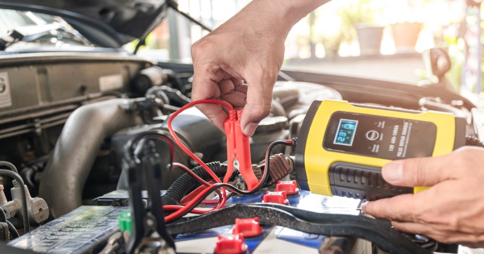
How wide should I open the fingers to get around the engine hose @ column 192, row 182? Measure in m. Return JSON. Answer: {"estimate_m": 0.018}
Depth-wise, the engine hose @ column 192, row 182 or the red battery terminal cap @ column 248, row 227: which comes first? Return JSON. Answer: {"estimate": "red battery terminal cap"}
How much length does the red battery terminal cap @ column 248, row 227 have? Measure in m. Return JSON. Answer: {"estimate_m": 0.024}
